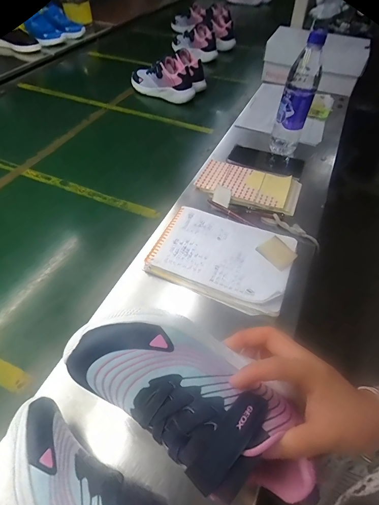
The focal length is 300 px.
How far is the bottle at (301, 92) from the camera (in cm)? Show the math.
Endpoints: (320, 28), (278, 155)
True size ≈ 26.8 cm
Apparent size = √((320 - 278)² + (155 - 28)²) = 134 px
Distance from the camera = focal length · true size / apparent size = 300 · 26.8 / 134 = 60.0 cm
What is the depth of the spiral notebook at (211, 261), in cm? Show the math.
Endpoints: (154, 244), (286, 284)
True size ≈ 22.3 cm
Apparent size = √((286 - 154)² + (284 - 244)²) = 138 px
Distance from the camera = focal length · true size / apparent size = 300 · 22.3 / 138 = 48.5 cm
